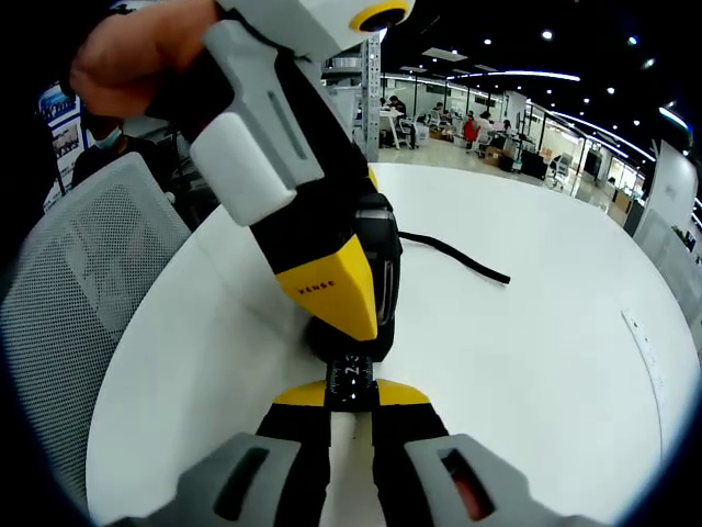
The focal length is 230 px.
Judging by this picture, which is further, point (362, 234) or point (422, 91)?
point (422, 91)

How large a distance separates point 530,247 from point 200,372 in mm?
371

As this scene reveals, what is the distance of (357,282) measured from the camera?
3.09 inches

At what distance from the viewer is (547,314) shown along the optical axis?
0.159m

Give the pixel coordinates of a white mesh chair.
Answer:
(88, 286)

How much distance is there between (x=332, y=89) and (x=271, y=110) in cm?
111.4

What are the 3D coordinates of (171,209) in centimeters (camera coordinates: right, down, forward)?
(-25.9, -8.8, 24.4)

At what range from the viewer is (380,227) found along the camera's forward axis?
0.108 m

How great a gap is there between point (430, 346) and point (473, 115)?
6373mm

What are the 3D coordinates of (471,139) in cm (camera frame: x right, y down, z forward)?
(258.0, -291.8, 410.0)

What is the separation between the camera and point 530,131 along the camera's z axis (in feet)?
11.153

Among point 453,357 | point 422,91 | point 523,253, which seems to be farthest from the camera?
point 422,91

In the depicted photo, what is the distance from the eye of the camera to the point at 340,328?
91 mm

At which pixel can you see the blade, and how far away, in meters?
(352,373), 0.112 meters

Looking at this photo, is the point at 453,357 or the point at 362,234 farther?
the point at 453,357

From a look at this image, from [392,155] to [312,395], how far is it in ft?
12.909

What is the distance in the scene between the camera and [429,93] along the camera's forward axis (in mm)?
4325

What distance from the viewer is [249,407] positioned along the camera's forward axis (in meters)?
0.111

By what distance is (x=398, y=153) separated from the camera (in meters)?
3.607
